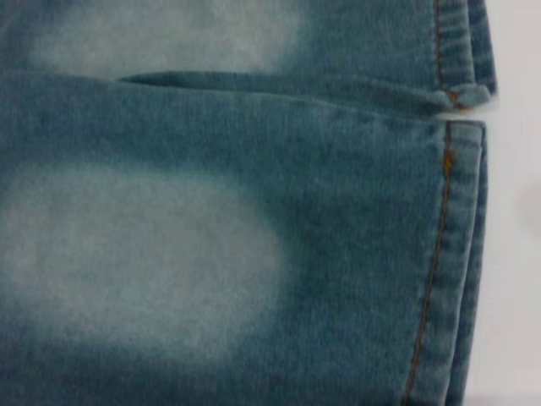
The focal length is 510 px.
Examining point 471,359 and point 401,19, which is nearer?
point 471,359

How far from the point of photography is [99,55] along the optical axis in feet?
1.047

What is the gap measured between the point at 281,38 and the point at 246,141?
7.4 cm

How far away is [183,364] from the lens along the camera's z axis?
24.2cm

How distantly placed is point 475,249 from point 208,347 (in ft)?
0.430

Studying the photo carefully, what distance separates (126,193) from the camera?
279 mm

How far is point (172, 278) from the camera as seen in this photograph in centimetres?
25.8

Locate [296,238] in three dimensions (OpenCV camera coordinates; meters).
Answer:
(0.010, 0.017, 0.251)

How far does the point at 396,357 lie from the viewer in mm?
224

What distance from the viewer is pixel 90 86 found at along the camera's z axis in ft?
0.922

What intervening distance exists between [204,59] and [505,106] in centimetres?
16.6

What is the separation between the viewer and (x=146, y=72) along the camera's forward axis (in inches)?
12.05

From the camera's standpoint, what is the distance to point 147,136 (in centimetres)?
27.6

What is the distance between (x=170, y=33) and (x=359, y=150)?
0.478ft

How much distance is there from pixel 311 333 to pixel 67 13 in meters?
0.261

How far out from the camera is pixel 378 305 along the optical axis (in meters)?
0.233

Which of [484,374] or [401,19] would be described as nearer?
[484,374]

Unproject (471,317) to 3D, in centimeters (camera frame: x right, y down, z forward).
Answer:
(8.4, 4.9, 22.4)

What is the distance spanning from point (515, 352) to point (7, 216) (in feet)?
0.880

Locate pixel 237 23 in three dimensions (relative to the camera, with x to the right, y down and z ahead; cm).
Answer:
(-2.3, -10.8, 30.6)
